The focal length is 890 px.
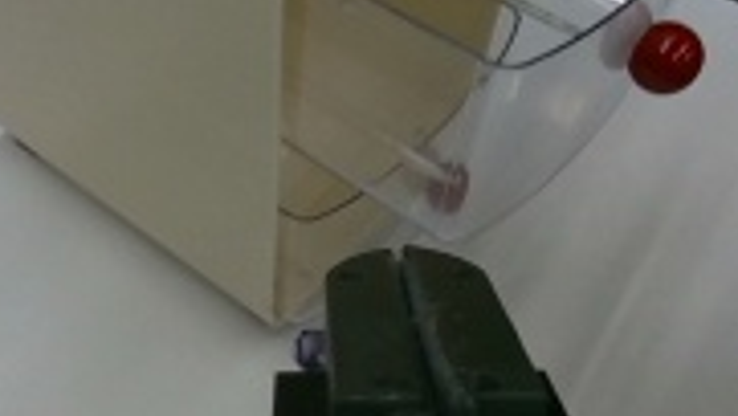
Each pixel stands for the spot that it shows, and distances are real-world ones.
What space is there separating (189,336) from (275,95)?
5.25 inches

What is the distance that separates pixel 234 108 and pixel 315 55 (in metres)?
0.037

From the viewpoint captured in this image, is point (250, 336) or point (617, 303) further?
point (617, 303)

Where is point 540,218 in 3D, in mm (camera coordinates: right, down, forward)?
(70, 5, 367)

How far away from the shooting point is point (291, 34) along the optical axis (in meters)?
0.198

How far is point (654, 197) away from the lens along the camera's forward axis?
38.0 centimetres

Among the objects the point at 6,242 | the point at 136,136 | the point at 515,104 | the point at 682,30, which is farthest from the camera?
the point at 6,242

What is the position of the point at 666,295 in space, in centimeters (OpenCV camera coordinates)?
(11.6, 3.5, 35.0)

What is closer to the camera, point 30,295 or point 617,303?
point 30,295

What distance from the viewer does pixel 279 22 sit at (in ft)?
0.635

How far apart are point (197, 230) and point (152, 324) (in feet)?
0.168

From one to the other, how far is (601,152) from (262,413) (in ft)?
0.628

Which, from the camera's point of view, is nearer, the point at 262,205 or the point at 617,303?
the point at 262,205

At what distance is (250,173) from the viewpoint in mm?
241

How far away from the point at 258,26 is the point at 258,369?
0.147 metres

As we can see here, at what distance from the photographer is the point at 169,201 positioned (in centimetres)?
28.5

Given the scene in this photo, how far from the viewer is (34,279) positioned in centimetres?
32.1

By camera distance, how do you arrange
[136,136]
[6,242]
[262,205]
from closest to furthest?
[262,205] → [136,136] → [6,242]

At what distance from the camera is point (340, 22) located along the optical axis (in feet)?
0.612

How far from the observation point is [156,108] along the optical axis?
0.252 metres

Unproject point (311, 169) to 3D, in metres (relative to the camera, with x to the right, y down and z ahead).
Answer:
(-0.016, -0.010, 0.243)

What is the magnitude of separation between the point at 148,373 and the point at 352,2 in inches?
6.85

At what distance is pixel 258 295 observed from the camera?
28.8cm
